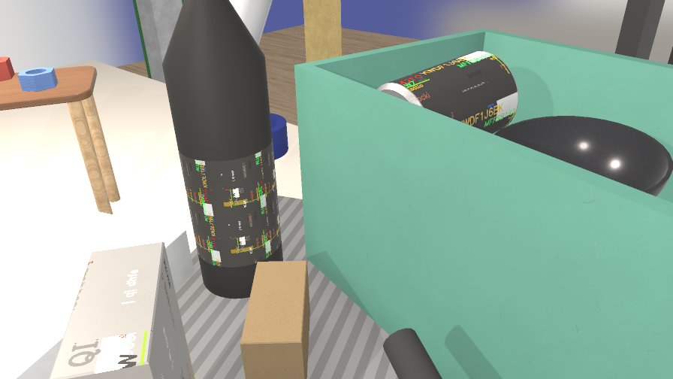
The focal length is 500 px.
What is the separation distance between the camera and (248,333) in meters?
0.380

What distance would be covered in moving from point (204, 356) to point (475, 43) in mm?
439

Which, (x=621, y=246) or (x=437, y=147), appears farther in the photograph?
(x=437, y=147)

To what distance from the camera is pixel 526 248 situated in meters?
0.296

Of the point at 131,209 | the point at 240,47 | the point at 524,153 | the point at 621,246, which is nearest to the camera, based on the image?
the point at 621,246

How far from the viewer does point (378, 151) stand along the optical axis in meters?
0.392

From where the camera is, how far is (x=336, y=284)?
52.4 cm

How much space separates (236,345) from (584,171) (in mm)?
330

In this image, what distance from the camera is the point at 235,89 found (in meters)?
0.411

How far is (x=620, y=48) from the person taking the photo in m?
2.327

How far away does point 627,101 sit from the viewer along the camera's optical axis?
0.465m

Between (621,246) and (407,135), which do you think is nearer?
(621,246)

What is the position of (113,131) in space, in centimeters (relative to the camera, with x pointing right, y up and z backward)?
(-41.3, 10.6, -92.3)

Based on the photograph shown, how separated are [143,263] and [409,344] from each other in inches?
6.13

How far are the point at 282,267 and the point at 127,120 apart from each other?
666 millimetres

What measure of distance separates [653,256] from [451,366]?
201mm

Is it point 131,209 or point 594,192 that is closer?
point 594,192

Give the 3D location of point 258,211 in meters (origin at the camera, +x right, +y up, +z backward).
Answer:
(-0.074, -0.021, -0.473)

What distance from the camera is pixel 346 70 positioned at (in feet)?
1.583

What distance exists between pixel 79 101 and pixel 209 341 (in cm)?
29.0

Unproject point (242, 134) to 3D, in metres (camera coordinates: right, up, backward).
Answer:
(-0.081, 0.047, -0.431)

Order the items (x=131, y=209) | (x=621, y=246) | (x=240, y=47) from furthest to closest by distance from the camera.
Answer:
(x=131, y=209)
(x=240, y=47)
(x=621, y=246)

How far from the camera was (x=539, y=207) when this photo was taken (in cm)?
28.0
